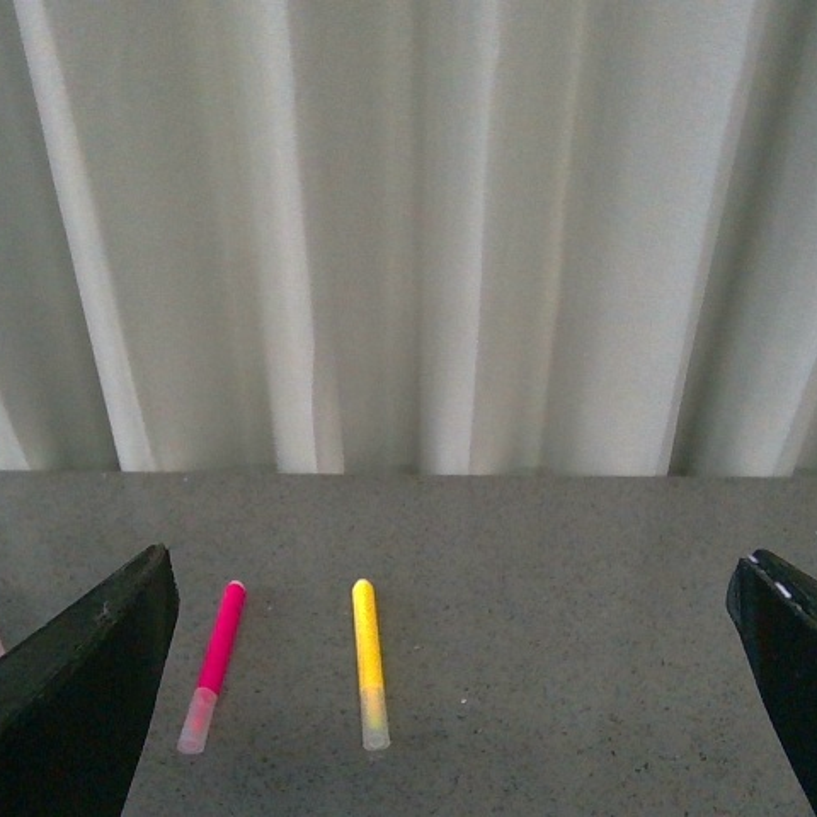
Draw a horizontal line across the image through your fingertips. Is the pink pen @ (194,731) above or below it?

below

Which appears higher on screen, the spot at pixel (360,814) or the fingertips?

the fingertips

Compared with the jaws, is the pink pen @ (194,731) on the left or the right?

left

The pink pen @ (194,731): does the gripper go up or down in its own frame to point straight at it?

down

